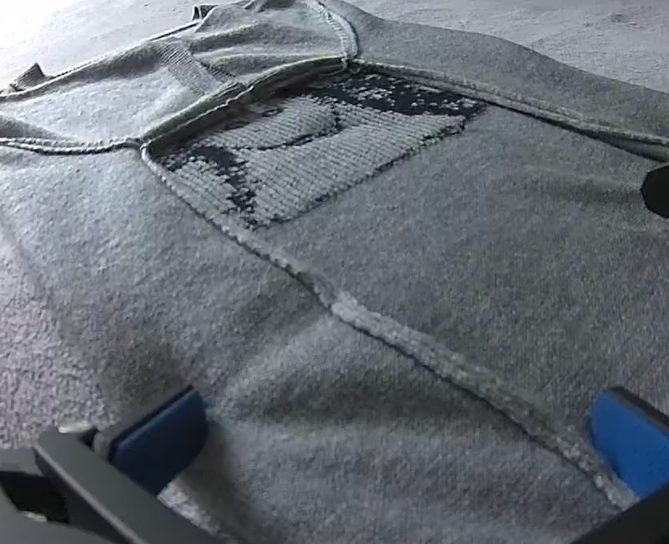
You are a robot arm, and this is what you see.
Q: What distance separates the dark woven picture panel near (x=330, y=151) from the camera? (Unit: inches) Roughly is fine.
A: Somewhere near 10 in.
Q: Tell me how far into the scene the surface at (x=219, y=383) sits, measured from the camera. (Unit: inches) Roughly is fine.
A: Roughly 6 in.
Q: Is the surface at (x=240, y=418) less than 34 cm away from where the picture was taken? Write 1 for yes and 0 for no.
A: 1
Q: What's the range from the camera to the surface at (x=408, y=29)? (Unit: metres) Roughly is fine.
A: Looks like 0.37 m.
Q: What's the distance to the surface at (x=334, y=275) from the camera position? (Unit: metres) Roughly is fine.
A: It's 0.18 m away.
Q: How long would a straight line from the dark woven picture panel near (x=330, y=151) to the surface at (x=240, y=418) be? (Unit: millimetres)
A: I'd say 144 mm.
